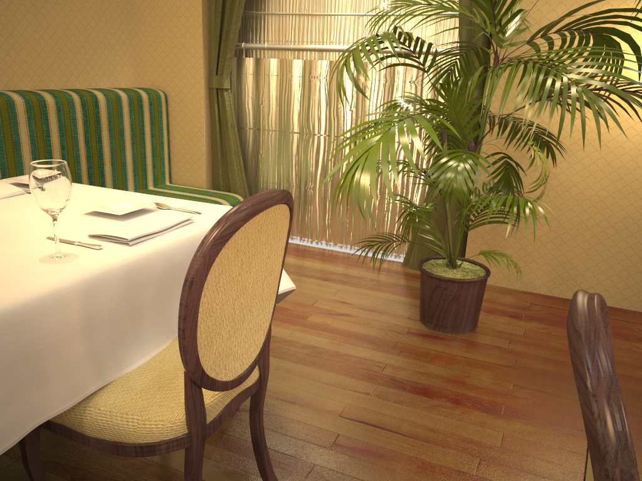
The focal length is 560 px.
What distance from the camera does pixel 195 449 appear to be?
4.07 ft

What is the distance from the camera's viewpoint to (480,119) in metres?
2.80

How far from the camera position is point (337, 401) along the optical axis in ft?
6.93

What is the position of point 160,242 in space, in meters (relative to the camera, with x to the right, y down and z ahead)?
(-0.42, 0.00, 1.47)

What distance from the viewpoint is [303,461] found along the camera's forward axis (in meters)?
1.79

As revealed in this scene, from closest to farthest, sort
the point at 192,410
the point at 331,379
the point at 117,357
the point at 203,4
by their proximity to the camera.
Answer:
the point at 192,410 < the point at 117,357 < the point at 331,379 < the point at 203,4

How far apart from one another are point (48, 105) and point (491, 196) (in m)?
2.39

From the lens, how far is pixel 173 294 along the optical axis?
150 centimetres

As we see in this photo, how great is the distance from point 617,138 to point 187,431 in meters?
2.64

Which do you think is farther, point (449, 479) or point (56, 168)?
point (449, 479)

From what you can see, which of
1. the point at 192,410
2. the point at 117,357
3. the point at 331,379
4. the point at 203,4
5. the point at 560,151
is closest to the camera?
the point at 192,410

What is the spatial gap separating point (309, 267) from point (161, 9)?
2036 mm

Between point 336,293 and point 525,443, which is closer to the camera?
point 525,443

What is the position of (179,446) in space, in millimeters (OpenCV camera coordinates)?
(-312, 454, 1227)

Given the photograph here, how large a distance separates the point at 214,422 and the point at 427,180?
1500 mm

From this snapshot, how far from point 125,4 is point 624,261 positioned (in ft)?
11.3

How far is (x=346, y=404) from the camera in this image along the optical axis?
2094mm

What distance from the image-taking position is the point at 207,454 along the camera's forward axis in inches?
70.8

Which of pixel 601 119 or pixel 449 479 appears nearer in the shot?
pixel 449 479

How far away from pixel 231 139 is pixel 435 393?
7.76ft

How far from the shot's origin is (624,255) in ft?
9.87

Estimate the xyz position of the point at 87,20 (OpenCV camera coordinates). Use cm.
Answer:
(-143, -135, 341)

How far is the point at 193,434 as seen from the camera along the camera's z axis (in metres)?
1.23
